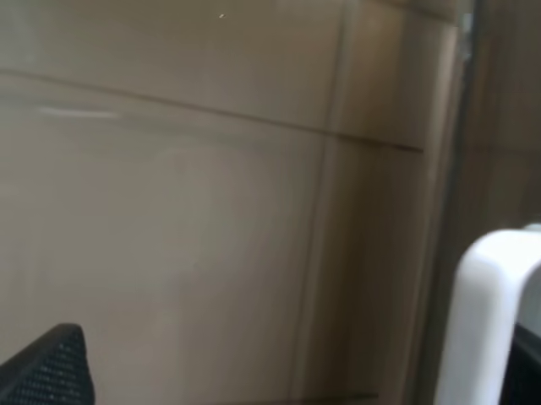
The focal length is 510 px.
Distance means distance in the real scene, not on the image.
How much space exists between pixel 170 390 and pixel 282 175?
0.370 feet

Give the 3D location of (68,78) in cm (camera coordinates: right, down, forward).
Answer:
(-7.7, -4.8, 19.7)

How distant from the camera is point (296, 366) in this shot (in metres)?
0.269

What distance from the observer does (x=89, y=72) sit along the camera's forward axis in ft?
0.654

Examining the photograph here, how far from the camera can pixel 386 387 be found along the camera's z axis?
11.82 inches

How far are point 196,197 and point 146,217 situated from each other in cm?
2.3

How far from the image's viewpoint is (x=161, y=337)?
0.766 feet

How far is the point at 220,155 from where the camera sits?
228 millimetres

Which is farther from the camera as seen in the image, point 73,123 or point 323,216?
point 323,216

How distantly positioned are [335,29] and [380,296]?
0.143m

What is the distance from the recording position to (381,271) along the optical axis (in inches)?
11.04

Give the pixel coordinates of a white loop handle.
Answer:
(490, 313)

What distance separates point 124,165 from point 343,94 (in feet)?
0.353

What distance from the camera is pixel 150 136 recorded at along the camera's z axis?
0.701 ft

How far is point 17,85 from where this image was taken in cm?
19.0

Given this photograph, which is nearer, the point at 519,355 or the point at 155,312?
the point at 519,355

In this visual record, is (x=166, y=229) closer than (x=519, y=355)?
No

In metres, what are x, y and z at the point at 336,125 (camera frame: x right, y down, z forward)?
(0.031, -0.038, 0.249)
